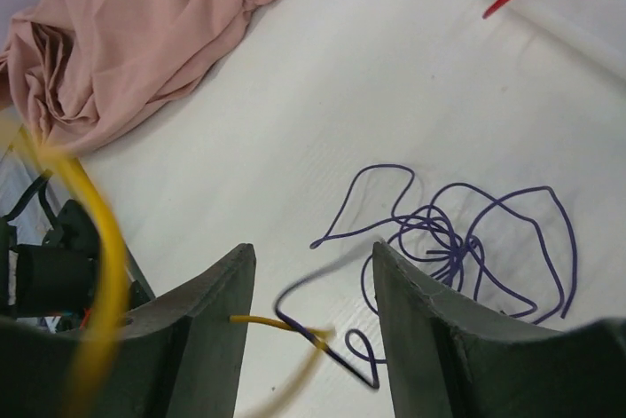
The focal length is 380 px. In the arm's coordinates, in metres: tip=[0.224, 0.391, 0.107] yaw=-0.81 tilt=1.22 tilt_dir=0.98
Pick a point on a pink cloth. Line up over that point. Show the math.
Pink cloth: at (109, 53)
Going straight down, the gripper lands at: (392, 271)
Gap right in the image ≈ -0.257 m
Gap up in the image ≈ 0.217 m
Image right, in the arm's axes = (cos(yaw), sin(yaw)) = (cos(-0.81), sin(-0.81)) = (0.689, -0.724)
Image up, in the arm's axes = (-sin(yaw), cos(yaw)) = (0.724, 0.689)
Move = gap right × image right + gap up × image up = -0.257 × (0.689, -0.724) + 0.217 × (0.724, 0.689) = (-0.020, 0.336) m
Goal = tip + move = (0.224, 0.391) + (-0.020, 0.336) = (0.204, 0.727) m
Length of the move = √((-0.020)² + 0.336²) = 0.337 m
Lined up before the move (within 0.02 m)? 0.337 ≥ 0.02, so no
